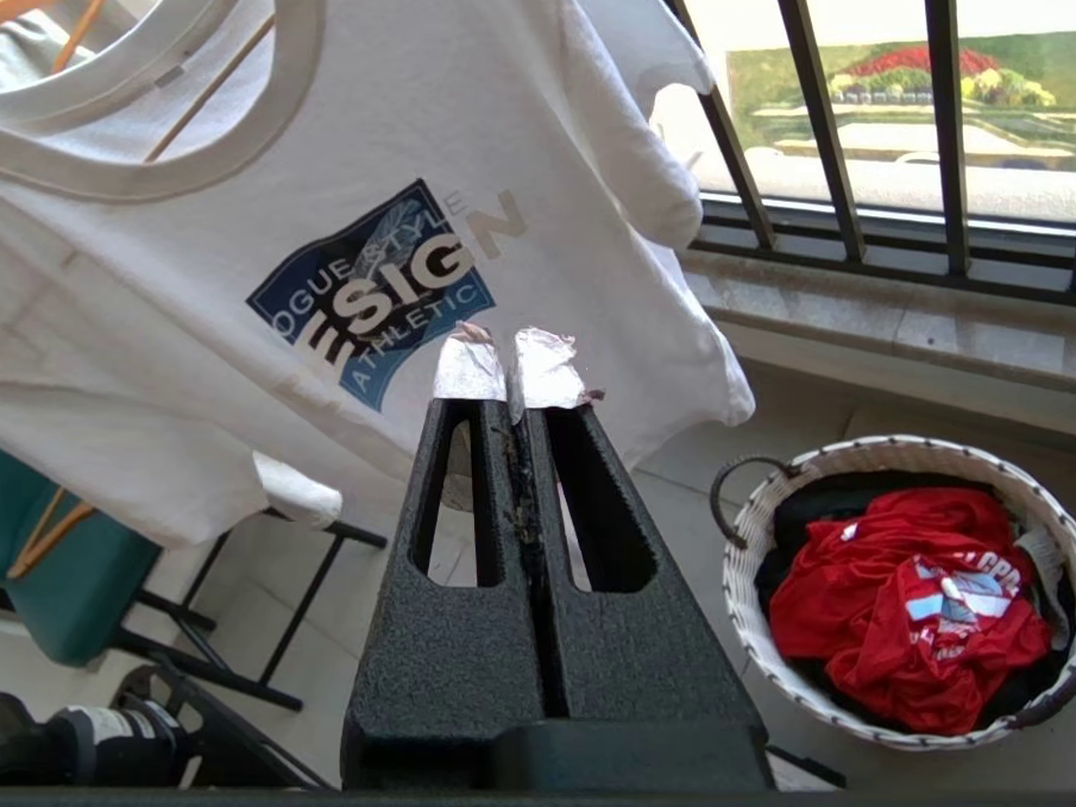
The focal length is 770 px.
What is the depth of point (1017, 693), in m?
0.784
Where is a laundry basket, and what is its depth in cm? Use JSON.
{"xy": [742, 616], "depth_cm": 97.0}
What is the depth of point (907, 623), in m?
0.832
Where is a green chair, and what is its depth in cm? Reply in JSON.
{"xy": [7, 547], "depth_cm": 133.2}
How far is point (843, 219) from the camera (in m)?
1.014
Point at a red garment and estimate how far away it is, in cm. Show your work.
Position in the image: (908, 604)
Edges: (856, 700), (987, 494)
Span in pixels = √((987 - 856)² + (700 - 494)²) = 244 px
Real span ≈ 28.5 cm
Depth = focal length × real span / span in pixels = 770 × 28.5 / 244 = 89.9 cm
